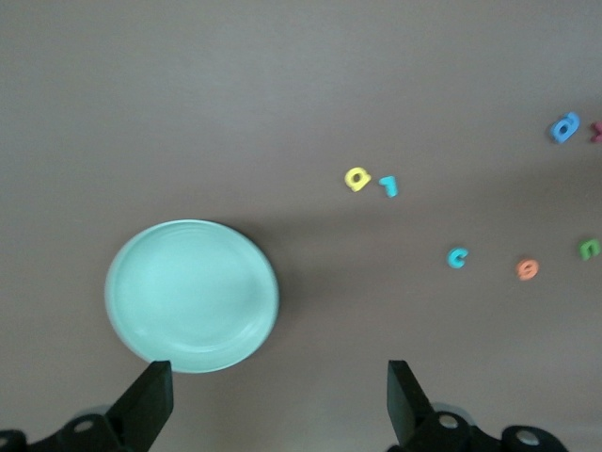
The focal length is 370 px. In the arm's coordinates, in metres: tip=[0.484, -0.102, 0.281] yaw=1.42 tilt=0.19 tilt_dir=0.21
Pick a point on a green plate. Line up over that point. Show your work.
Green plate: pixel (191, 287)
Going straight down, the gripper lands at: (278, 218)
Offset right in the image ≈ -0.111 m
Offset up in the image ≈ -0.083 m
Image right, in the arm's axes = (cos(yaw), sin(yaw)) = (cos(1.42), sin(1.42)) = (0.150, 0.989)
Image up, in the arm's axes = (-sin(yaw), cos(yaw)) = (-0.989, 0.150)
Move = offset right × image right + offset up × image up = -0.111 × (0.150, 0.989) + (-0.083) × (-0.989, 0.150) = (0.065, -0.122) m
Goal = tip + move = (0.484, -0.102) + (0.065, -0.122) = (0.549, -0.224) m
Length of the move = √(0.065² + (-0.122)²) = 0.138 m
Lined up before moving (within 0.02 m)? 0.138 ≥ 0.02, so no
